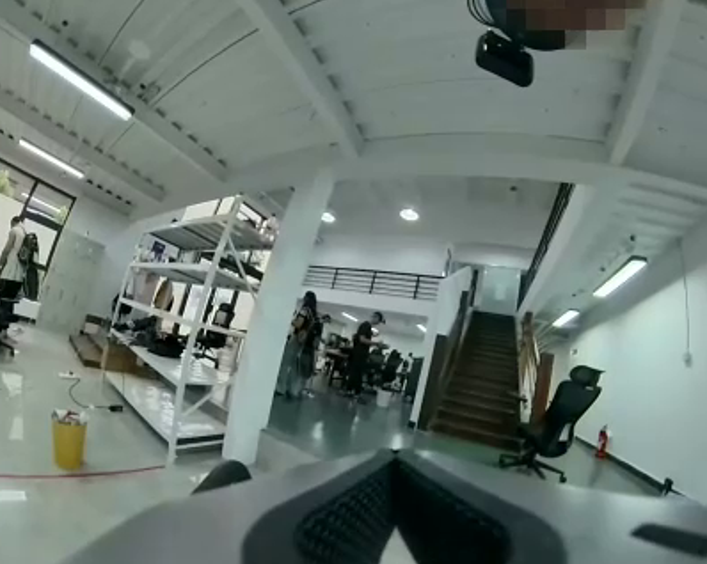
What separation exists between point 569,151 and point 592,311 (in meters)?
3.786

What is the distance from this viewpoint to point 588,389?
1421 mm

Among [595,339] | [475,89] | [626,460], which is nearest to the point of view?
[475,89]

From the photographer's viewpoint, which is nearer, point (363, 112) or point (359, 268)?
point (363, 112)

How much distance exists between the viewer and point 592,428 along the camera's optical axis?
2.674m

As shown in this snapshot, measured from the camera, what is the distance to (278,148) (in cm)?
261.0

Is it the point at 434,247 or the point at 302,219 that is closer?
the point at 302,219

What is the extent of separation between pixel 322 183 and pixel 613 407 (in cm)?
446.1

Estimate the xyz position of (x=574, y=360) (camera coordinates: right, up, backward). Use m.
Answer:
(4.103, -1.392, -3.827)

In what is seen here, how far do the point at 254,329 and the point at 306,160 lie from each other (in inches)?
62.51

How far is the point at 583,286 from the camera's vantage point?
3.210m

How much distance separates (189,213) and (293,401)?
5.052m

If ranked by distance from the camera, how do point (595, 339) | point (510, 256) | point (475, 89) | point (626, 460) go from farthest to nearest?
point (510, 256) → point (595, 339) → point (626, 460) → point (475, 89)

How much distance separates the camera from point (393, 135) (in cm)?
209.9

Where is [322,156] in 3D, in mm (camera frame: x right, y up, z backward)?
(-298, 1134, -2393)

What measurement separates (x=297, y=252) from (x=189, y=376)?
1.269 metres

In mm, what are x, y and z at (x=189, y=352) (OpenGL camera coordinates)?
(-1108, -434, -1659)

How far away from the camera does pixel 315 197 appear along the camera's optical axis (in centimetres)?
233.3

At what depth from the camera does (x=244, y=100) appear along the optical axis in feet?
6.786

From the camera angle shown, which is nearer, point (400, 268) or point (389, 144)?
point (389, 144)

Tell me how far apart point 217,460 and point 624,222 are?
415.4cm

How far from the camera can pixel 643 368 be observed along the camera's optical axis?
6.254 feet

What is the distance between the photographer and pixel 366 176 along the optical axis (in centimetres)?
229.9
